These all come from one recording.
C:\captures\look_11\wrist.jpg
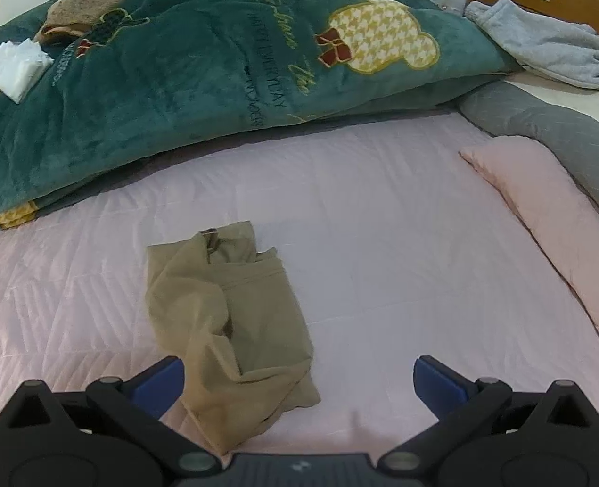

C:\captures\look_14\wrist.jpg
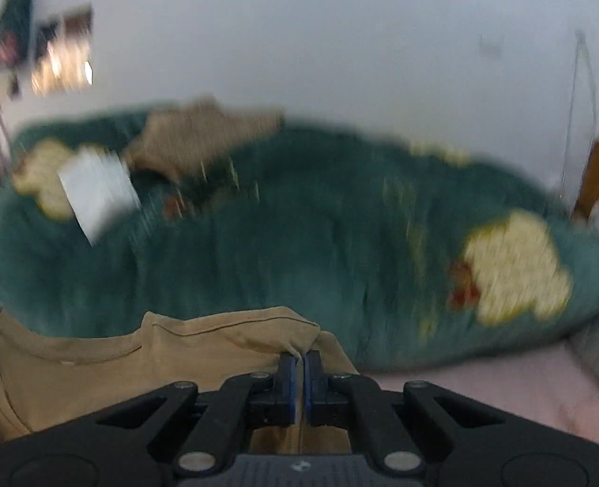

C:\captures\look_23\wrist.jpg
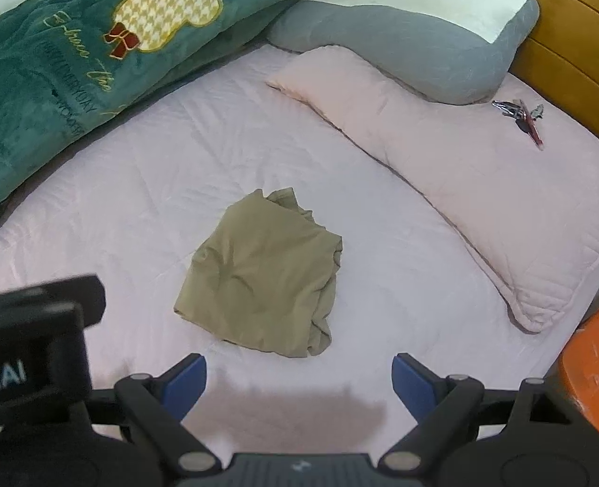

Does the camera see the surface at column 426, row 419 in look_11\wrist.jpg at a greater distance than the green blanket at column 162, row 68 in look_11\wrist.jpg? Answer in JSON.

{"value": false}

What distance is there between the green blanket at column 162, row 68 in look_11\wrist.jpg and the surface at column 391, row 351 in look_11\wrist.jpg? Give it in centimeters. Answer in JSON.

{"value_cm": 55.1}

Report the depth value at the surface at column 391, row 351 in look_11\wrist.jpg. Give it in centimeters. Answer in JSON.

{"value_cm": 35.4}

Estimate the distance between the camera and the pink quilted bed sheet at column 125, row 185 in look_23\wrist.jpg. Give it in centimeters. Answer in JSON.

{"value_cm": 55.1}

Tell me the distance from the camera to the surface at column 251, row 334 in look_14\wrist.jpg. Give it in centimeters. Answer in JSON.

{"value_cm": 14.3}

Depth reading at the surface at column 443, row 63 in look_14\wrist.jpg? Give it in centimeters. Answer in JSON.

{"value_cm": 67.6}

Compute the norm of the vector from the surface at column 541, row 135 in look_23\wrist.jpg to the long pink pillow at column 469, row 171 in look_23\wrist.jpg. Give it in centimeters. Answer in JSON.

{"value_cm": 18.8}

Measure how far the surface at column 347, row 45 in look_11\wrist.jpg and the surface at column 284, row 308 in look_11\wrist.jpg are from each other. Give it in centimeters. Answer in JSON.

{"value_cm": 50.6}

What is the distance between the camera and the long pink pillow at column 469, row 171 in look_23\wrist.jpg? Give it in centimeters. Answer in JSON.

{"value_cm": 47.6}

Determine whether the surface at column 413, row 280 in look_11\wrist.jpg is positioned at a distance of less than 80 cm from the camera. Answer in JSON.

{"value": true}

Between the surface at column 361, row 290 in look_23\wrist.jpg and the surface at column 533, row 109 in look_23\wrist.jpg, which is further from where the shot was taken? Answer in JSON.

{"value": "surface at column 533, row 109 in look_23\\wrist.jpg"}

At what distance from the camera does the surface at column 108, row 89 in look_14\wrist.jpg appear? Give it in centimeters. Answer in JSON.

{"value_cm": 77.1}

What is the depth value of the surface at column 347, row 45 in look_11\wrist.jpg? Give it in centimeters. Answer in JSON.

{"value_cm": 58.3}

